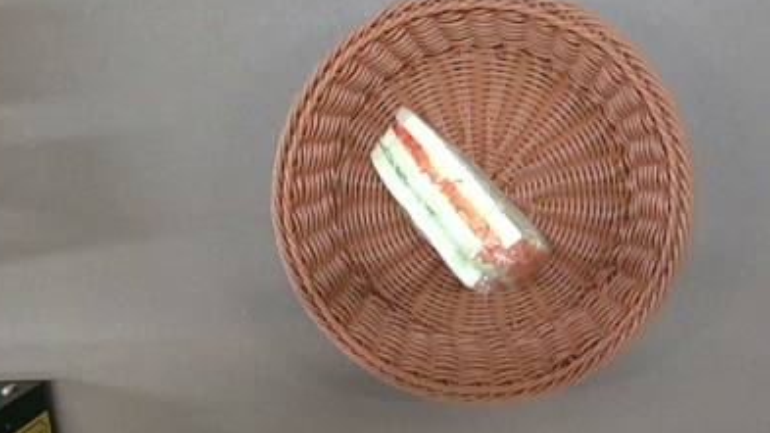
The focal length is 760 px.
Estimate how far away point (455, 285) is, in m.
0.589
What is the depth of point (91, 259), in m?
0.609
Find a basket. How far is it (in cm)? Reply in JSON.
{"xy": [600, 320], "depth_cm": 56.5}
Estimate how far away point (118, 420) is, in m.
0.637
